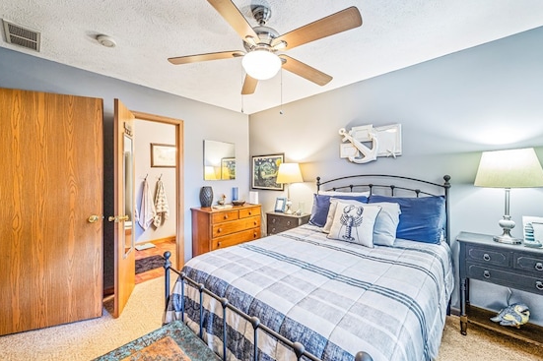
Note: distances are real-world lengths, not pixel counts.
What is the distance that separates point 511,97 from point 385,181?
1.31 meters

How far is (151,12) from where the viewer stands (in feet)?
5.76

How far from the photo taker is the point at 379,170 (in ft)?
9.87

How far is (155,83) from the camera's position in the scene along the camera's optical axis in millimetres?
3028

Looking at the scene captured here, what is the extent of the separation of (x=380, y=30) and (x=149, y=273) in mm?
4022

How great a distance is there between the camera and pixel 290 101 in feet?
12.7

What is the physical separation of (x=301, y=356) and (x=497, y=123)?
8.73ft

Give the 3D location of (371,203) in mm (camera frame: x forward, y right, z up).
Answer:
(2569, 1043, -238)

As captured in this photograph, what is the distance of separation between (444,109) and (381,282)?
2060mm

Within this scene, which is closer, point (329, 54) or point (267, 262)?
point (267, 262)

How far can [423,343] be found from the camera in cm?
125

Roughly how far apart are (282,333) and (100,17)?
2.52 m

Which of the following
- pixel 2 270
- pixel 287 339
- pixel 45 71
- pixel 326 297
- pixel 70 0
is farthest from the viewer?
pixel 45 71

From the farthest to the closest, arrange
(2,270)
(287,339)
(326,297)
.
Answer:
(2,270), (326,297), (287,339)

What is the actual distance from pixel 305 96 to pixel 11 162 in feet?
11.3

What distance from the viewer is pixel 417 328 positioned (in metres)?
1.20

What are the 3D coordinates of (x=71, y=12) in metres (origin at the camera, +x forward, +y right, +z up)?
(1.74, -1.52, 1.27)

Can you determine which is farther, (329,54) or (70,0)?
(329,54)

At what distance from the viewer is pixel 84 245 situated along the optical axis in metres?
2.30

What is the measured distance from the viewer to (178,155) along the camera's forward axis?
3562mm

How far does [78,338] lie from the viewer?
2.05 m

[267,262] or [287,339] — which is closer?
[287,339]

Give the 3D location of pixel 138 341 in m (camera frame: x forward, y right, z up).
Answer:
(1.25, -0.71, -0.85)
